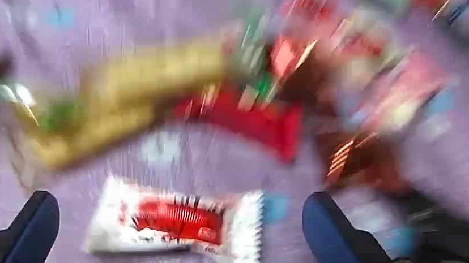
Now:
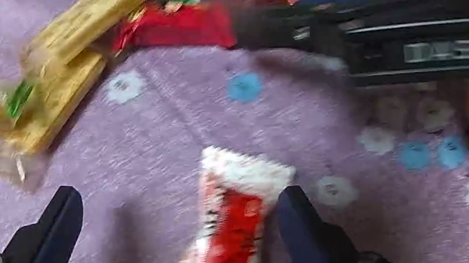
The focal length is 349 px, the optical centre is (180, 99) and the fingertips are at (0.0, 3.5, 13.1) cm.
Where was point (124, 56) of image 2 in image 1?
[177, 120]
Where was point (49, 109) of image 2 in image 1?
[82, 133]
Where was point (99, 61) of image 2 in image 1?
[152, 115]
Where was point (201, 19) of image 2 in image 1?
[267, 122]
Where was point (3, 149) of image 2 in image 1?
[23, 144]
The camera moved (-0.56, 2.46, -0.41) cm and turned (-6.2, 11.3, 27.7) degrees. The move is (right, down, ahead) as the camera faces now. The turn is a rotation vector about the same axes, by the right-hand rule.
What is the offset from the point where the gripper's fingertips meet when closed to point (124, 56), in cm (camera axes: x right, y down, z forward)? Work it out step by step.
Same point in image 1: (177, 120)
Lens distortion: small
Without the rotation = (177, 120) rotated by (6.2, -11.3, -27.7) degrees = (111, 99)
Disparity in y = 99 − 56 = 43 px
Pixels from centre = 99 − 99 = 0 px
Depth = (focal length × move down − pixels from centre × move ahead) ÷ disparity = (349 × 2.46 − 0 × (-0.41)) ÷ 43 = (858.54 − 0) ÷ 43 = 858.54 ÷ 43 = 20.0 cm
Right of the camera = (x − centre x) × depth ÷ focal length = (124 − 180) × 20.0 ÷ 349 = -3.2 cm
Down from the camera = (y − centre y) × depth ÷ focal length = (56 − 99) × 20.0 ÷ 349 = -2.5 cm
Offset = (right, down, depth) − fingertips = (-3.2, -2.5, 20.0) − (0.0, 3.5, 13.1) = (-3.2, -6.0, 6.9) cm
Is that point where the fingertips would close? no
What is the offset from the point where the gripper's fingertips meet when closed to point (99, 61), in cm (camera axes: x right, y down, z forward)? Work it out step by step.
Same point in image 1: (152, 115)
Lens distortion: small
Without the rotation = (152, 115) rotated by (6.2, -11.3, -27.7) degrees = (85, 107)
Disparity in y = 107 − 61 = 46 px
Pixels from centre = 107 − 99 = 8 px
Depth = (focal length × move down − pixels from centre × move ahead) ÷ disparity = (349 × 2.46 − 8 × (-0.41)) ÷ 46 = (858.54 − (-3.28)) ÷ 46 = 861.82 ÷ 46 = 18.7 cm
Right of the camera = (x − centre x) × depth ÷ focal length = (99 − 180) × 18.7 ÷ 349 = -4.3 cm
Down from the camera = (y − centre y) × depth ÷ focal length = (61 − 99) × 18.7 ÷ 349 = -2.0 cm
Offset = (right, down, depth) − fingertips = (-4.3, -2.0, 18.7) − (0.0, 3.5, 13.1) = (-4.3, -5.5, 5.6) cm
Is that point where the fingertips would close? no
